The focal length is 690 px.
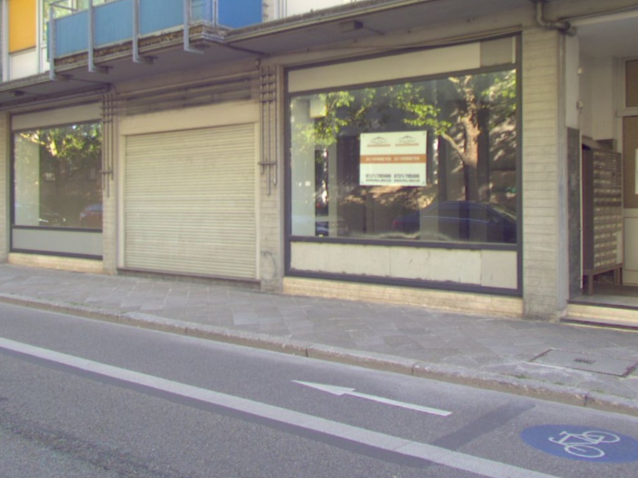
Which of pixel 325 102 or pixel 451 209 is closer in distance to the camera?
pixel 325 102

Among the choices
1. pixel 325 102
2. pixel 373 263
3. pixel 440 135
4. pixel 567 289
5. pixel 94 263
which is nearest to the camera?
pixel 567 289

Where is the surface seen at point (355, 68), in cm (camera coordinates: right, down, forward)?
(50, -232, 962)

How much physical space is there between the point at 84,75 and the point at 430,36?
6.09m

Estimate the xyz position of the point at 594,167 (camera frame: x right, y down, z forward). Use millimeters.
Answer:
(3312, -858, 8751)

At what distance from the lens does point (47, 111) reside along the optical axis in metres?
13.9

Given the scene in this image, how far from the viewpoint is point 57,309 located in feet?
32.3

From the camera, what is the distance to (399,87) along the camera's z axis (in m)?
9.70

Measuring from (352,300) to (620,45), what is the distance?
4843mm

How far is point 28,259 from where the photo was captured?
48.1 ft

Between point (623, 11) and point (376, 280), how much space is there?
4.29 m

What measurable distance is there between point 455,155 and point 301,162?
5.59 m

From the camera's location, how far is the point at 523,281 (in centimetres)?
859

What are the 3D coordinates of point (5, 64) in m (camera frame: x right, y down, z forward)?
(-7.13, -3.84, 14.92)

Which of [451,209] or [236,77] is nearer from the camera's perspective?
[236,77]

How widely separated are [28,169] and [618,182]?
478 inches

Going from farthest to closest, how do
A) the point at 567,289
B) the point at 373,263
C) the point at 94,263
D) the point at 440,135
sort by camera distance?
the point at 440,135
the point at 94,263
the point at 373,263
the point at 567,289

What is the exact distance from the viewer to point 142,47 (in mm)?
10069

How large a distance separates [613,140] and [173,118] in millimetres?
6850

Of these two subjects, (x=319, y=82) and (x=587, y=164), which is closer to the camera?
(x=587, y=164)

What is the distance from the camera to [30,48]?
14362 mm

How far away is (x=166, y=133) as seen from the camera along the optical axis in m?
11.9

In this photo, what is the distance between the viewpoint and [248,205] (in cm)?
1086
